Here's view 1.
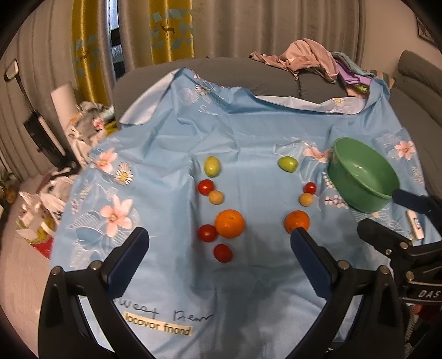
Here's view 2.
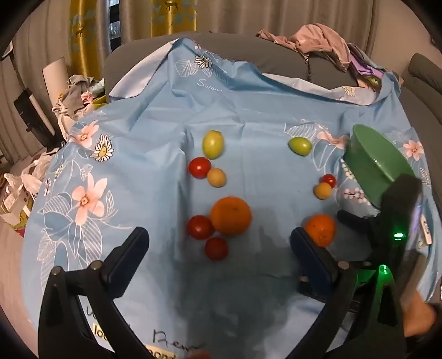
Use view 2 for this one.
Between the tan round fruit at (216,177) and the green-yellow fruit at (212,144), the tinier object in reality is the tan round fruit.
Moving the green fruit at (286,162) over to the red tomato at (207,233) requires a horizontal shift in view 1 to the left.
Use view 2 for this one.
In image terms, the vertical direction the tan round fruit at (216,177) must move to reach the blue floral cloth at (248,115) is up.
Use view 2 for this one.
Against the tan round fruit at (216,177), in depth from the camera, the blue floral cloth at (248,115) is farther.
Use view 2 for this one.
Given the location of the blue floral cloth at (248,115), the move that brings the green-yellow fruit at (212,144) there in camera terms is 3.0 in right, 3.5 in up and 3.8 in forward.
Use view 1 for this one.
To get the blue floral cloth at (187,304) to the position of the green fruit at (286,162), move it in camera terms 7.3 in right, 7.5 in up and 7.7 in forward.
